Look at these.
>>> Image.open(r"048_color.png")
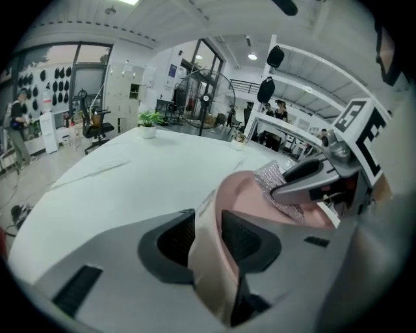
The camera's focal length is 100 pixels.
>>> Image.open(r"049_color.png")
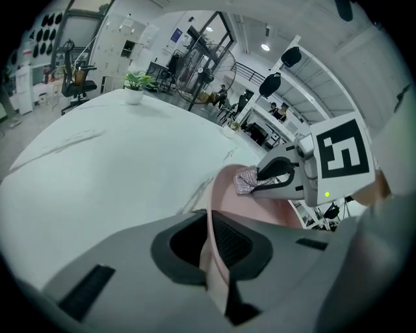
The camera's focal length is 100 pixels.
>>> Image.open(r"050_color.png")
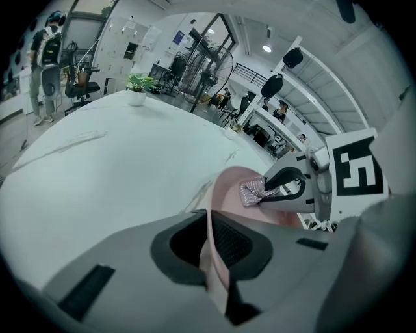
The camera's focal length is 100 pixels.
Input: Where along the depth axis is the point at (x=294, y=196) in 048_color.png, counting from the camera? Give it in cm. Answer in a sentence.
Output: The camera is 10.5 cm from the point at (x=294, y=196) in 048_color.png.
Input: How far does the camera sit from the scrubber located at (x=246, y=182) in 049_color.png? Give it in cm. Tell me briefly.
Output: 17.9 cm or so.
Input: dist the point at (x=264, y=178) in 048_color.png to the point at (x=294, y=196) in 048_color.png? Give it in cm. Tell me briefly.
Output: Approximately 5.1 cm.
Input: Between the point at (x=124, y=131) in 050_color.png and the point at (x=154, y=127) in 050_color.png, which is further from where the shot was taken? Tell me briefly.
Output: The point at (x=154, y=127) in 050_color.png, I'd say.
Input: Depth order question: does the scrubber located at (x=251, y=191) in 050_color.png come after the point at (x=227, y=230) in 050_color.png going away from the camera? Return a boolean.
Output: True
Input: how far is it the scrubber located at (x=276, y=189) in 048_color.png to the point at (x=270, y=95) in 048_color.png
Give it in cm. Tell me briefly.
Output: Roughly 98.7 cm.
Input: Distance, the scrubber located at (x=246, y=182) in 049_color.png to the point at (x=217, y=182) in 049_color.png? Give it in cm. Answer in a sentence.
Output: I'd say 6.4 cm.
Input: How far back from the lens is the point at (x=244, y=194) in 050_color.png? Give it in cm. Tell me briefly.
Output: 16.8 cm from the camera.
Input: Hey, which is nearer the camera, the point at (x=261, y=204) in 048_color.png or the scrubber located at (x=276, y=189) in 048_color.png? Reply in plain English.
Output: The scrubber located at (x=276, y=189) in 048_color.png, by the look of it.
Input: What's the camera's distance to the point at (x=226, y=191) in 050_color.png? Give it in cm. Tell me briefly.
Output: Around 16.3 cm.
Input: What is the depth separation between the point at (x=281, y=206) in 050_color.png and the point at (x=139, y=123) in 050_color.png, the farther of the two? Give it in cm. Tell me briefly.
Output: About 5.1 cm further away.
